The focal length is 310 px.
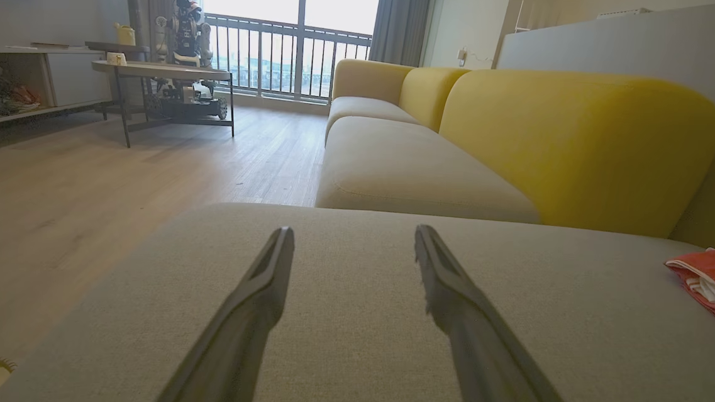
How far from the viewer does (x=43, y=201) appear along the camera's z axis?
1.110 metres

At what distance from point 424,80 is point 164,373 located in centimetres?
206.7

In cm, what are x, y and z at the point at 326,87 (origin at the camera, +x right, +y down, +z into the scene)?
(-36.5, -131.7, 349.2)

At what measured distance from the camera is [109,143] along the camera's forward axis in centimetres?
175.7

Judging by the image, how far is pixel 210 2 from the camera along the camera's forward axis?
3098 mm

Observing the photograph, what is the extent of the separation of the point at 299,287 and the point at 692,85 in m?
1.045

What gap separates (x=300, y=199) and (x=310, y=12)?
2.753m

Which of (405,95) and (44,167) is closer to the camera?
(44,167)

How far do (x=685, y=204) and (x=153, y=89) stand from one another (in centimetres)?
301.4

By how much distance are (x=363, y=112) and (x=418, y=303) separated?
152.3 cm

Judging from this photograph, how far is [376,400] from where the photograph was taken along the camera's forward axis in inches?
9.32

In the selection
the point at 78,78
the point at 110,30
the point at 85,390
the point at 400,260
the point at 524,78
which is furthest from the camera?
the point at 110,30

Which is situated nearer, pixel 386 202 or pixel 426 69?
pixel 386 202

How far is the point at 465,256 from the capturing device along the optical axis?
41.6 cm

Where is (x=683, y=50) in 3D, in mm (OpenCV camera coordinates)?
(847, -389, 743)

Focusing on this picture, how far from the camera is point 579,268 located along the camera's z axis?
0.422m

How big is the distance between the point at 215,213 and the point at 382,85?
235.5 centimetres

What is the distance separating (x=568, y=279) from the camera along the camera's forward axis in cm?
39.5

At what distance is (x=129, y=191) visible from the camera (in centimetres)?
126.8

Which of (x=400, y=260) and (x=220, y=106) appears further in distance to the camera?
(x=220, y=106)

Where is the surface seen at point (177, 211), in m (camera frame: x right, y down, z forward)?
(-0.705, 0.039, 1.177)

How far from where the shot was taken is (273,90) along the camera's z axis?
3472 millimetres

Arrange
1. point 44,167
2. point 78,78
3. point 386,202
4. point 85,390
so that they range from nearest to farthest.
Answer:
point 85,390
point 386,202
point 44,167
point 78,78
